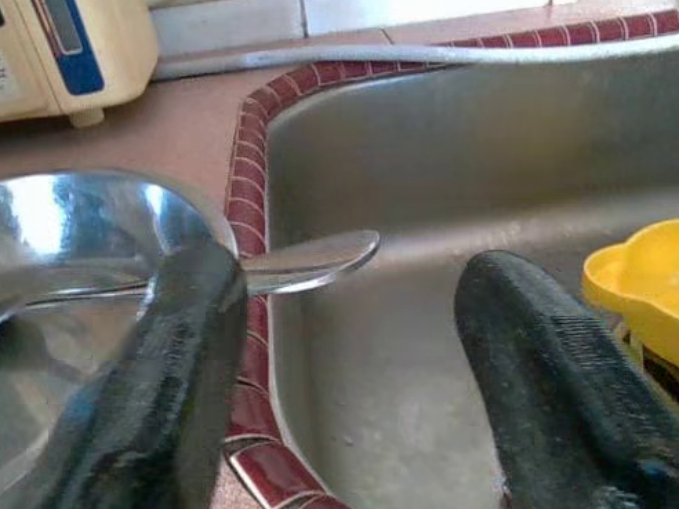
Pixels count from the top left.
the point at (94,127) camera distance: 12.2 inches
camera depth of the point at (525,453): 3.0 inches
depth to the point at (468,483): 11.4 inches
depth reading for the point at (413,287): 15.6 inches
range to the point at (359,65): 14.4 inches
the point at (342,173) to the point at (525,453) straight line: 12.6 inches
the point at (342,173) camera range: 15.1 inches
